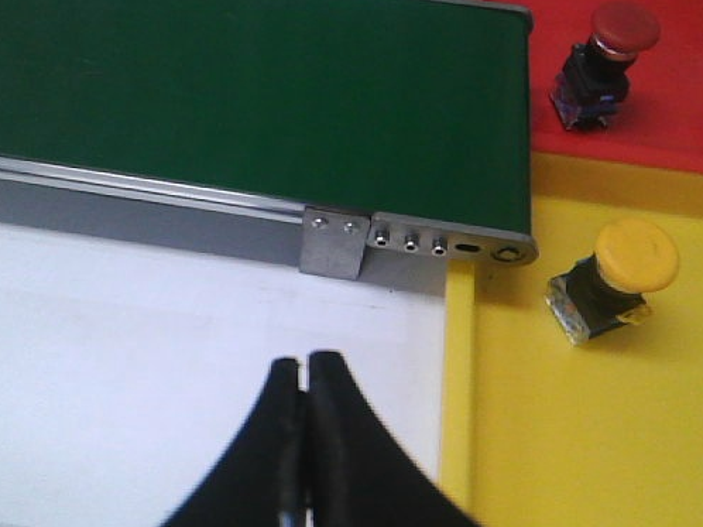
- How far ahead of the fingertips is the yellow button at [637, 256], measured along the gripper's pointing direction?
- 7.9in.
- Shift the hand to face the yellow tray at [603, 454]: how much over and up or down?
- Right by 5.7in, down by 6.3in.
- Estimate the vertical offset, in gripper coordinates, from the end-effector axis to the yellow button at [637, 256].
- Down by 2.3in.
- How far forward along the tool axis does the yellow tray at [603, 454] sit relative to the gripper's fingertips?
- 7.5in.
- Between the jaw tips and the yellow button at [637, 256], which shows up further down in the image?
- The jaw tips.
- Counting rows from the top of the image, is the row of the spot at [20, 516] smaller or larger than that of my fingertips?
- Larger.
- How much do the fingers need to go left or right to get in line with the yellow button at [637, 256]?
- Right by 6.0in.
